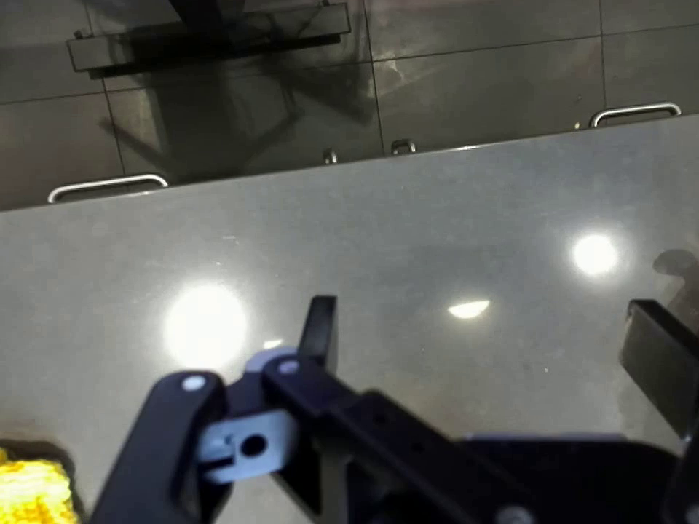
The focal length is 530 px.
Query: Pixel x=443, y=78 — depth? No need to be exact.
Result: 130 cm
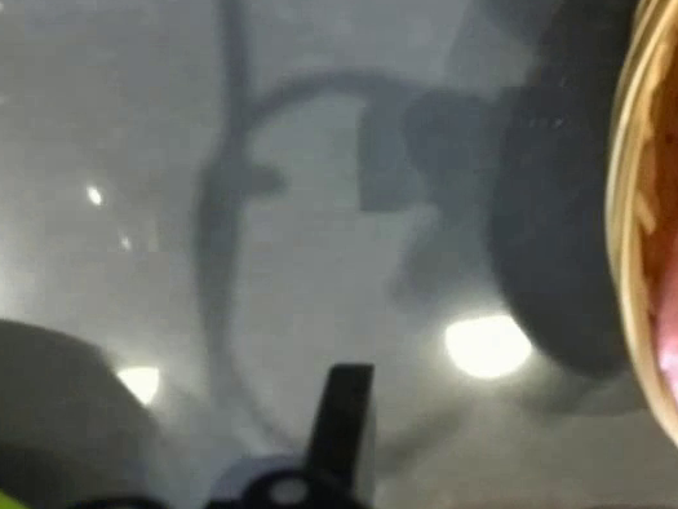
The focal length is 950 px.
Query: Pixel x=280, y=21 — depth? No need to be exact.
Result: 29 cm
